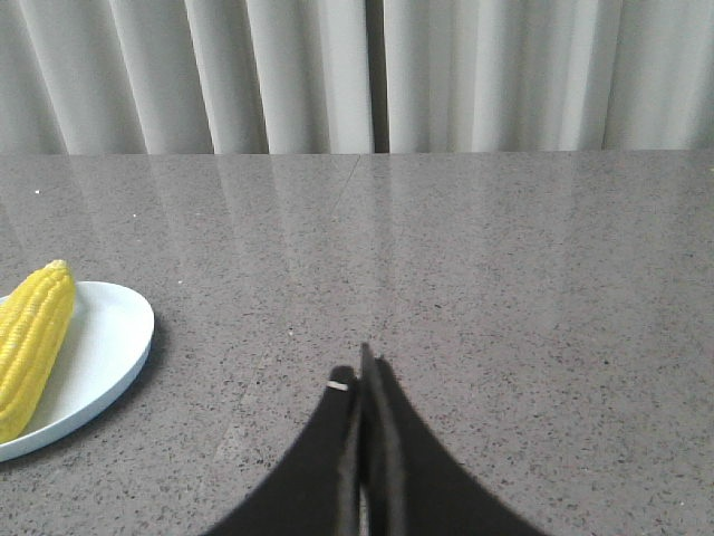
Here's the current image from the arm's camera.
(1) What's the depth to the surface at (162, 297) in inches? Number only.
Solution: 19.0
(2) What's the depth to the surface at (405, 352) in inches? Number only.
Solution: 15.6
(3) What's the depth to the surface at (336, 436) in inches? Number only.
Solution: 3.3
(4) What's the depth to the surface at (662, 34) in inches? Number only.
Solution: 25.3
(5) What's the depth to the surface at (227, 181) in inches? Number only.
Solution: 28.1
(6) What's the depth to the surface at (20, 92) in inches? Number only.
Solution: 32.9
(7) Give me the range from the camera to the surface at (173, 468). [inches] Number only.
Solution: 12.7
